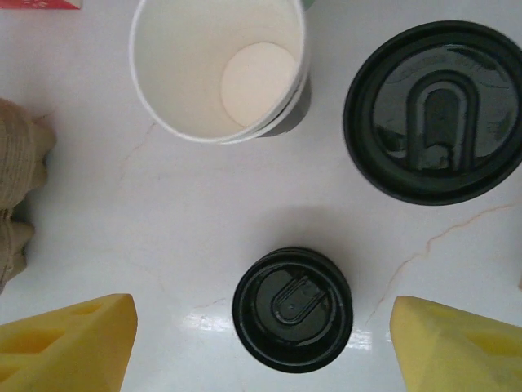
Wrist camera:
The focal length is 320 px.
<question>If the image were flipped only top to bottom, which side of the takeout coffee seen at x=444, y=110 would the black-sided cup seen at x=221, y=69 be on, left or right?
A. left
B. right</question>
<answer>A. left</answer>
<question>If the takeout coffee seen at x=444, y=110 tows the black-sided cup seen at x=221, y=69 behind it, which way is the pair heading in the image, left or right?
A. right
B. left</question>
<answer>A. right</answer>
